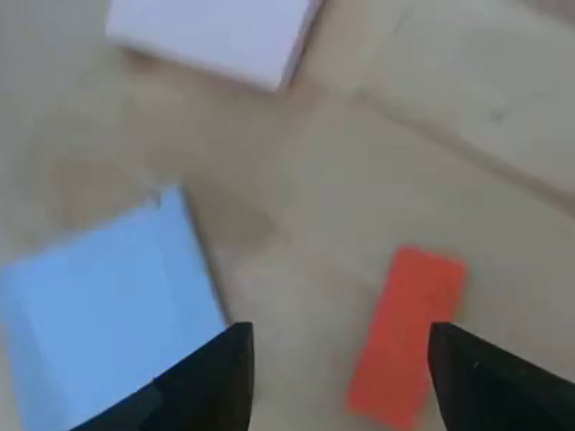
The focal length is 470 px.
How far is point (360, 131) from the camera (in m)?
0.14
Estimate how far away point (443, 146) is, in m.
0.14
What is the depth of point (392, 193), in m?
0.14
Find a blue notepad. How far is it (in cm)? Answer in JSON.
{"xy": [111, 330], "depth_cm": 15.6}
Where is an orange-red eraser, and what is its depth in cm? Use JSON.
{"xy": [405, 336], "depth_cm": 12.7}
